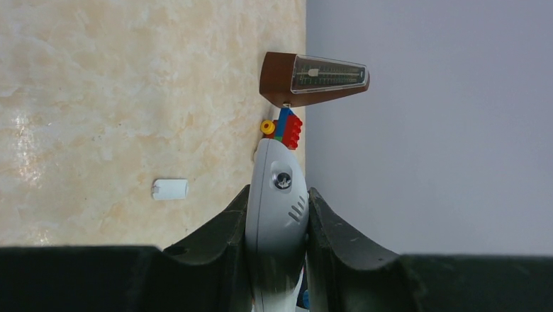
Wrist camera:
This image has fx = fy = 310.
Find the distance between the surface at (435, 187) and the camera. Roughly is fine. 0.76 meters
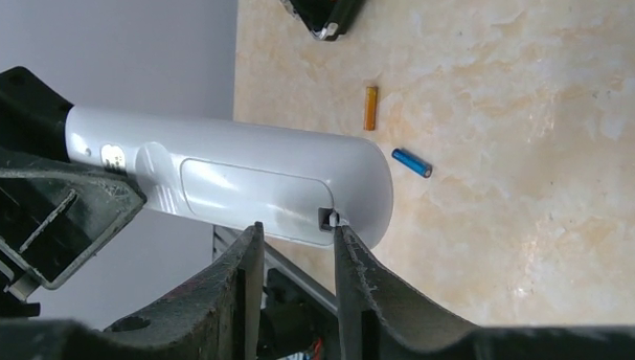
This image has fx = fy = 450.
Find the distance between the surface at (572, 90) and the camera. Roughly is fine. 0.30 meters
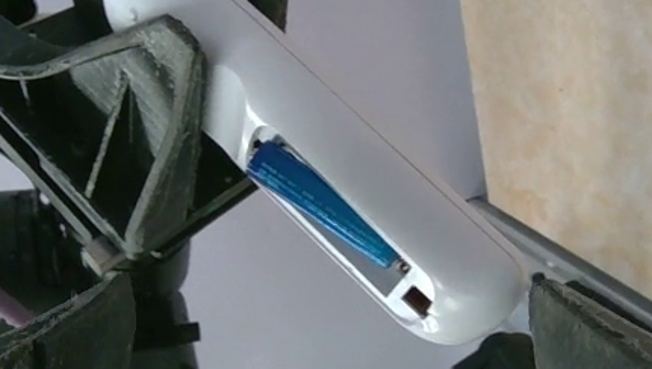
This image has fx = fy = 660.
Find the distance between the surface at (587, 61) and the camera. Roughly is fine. 0.48 meters
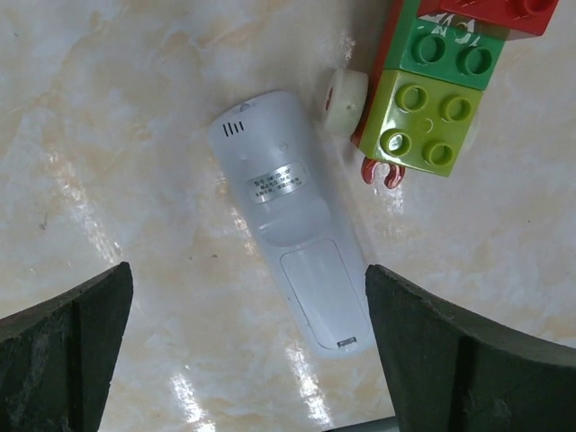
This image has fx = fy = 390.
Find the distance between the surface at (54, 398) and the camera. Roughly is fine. 0.09 meters
